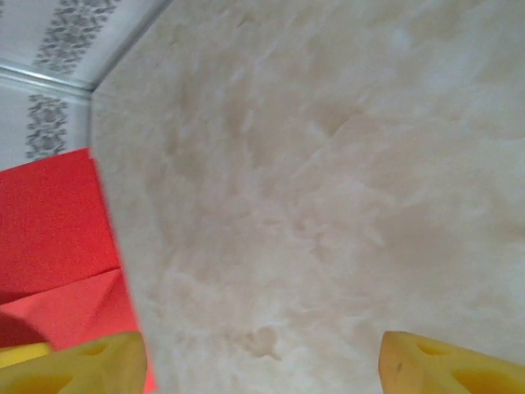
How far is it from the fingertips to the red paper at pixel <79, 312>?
approx. 21.8 cm

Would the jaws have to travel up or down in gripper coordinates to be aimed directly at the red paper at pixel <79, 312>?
down

